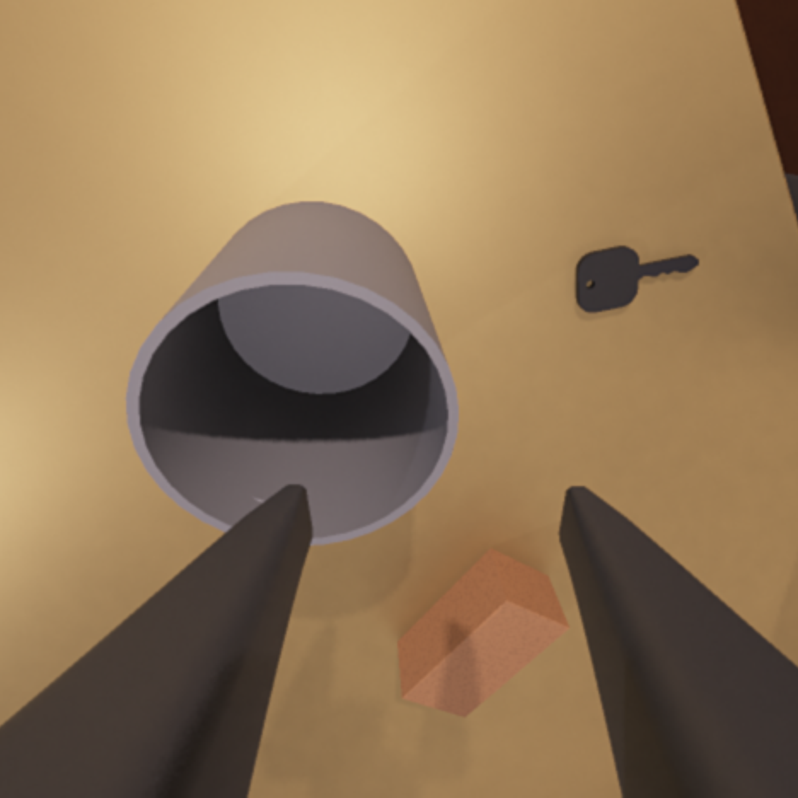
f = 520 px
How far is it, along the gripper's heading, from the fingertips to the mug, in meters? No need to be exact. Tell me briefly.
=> 0.12 m ahead.
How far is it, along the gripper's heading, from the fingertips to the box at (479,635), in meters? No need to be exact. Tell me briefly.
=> 0.09 m ahead.
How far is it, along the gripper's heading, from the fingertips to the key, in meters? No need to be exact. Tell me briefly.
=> 0.14 m ahead.
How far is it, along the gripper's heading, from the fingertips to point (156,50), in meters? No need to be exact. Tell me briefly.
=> 0.12 m ahead.
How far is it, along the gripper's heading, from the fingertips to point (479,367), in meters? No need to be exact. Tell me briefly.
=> 0.13 m ahead.
